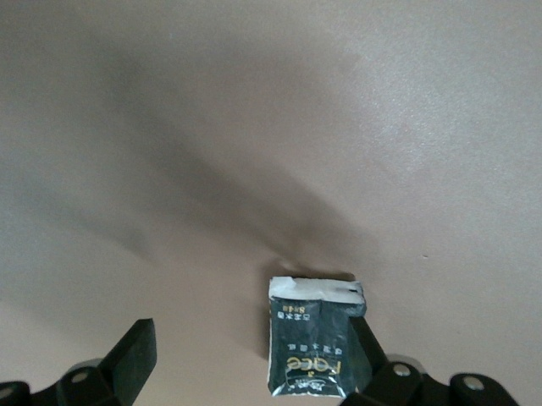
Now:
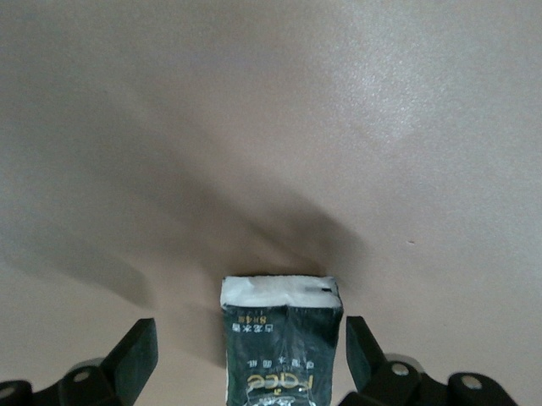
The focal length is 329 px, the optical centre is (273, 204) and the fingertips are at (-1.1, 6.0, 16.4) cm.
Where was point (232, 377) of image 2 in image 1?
[275, 358]
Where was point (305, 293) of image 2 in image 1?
[336, 291]
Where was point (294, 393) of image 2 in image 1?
[324, 377]
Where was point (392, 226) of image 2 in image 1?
[408, 242]
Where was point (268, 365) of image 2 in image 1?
[304, 349]
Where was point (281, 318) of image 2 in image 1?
[316, 310]
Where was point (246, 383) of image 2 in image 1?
[285, 364]
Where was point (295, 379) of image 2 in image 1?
[326, 363]
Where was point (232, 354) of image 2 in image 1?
[276, 338]
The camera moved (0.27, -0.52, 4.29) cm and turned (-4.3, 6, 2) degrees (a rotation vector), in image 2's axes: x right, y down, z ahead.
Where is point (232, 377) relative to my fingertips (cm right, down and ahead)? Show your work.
Same point in image 1: (275, 358)
Lens distortion: small
Without the rotation = (275, 358) rotated by (4.3, -6, -2) degrees = (246, 330)
Shift in y = 330 - 377 = -47 px
Pixels from centre = 330 - 204 = 126 px
Depth = (focal length * move down - pixels from centre * move ahead) / shift = (329 * (-0.52) - 126 * 4.29) / (-47) = (-171.08 - 540.54) / (-47) = -711.62 / (-47) = 15.1 cm
Right of the camera = (x - centre x) * depth / focal length = (232 - 273) * 15.1 / 329 = -1.9 cm
Down from the camera = (y - centre y) * depth / focal length = (377 - 204) * 15.1 / 329 = 7.9 cm
Offset = (right, down, depth) - fingertips = (-1.9, 7.9, 15.1) - (-1.1, 6.0, 16.4) = (-0.8, 1.9, -1.3) cm
Would the fingertips close on that exact spot? no
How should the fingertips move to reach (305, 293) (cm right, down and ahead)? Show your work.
Same point in image 1: (336, 291)
Lens distortion: small
Without the rotation = (336, 291) rotated by (4.3, -6, -2) degrees = (303, 262)
Shift in y = 262 - 293 = -31 px
Pixels from centre = 262 - 204 = 58 px
Depth = (focal length * move down - pixels from centre * move ahead) / shift = (329 * (-0.52) - 58 * 4.29) / (-31) = (-171.08 - 248.82) / (-31) = -419.9 / (-31) = 13.5 cm
Right of the camera = (x - centre x) * depth / focal length = (305 - 273) * 13.5 / 329 = 1.3 cm
Down from the camera = (y - centre y) * depth / focal length = (293 - 204) * 13.5 / 329 = 3.7 cm
Offset = (right, down, depth) - fingertips = (1.3, 3.7, 13.5) - (-1.1, 6.0, 16.4) = (2.4, -2.3, -2.9) cm
Would the fingertips close on that exact spot? no
